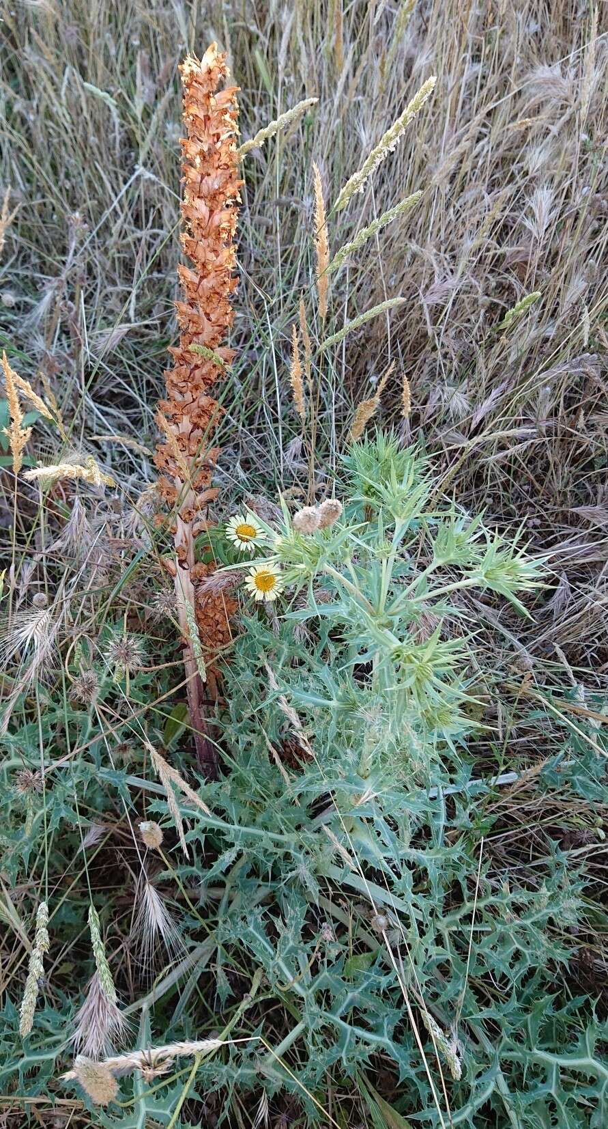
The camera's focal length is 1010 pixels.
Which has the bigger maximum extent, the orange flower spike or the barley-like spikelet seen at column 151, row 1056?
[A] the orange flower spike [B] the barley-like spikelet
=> [A] the orange flower spike
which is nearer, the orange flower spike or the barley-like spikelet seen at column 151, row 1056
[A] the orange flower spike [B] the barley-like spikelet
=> [B] the barley-like spikelet
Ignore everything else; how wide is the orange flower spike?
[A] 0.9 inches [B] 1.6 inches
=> [B] 1.6 inches
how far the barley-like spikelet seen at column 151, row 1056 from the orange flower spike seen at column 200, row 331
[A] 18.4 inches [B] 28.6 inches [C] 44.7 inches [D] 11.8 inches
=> [A] 18.4 inches
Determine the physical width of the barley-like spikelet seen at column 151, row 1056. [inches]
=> 0.4 inches
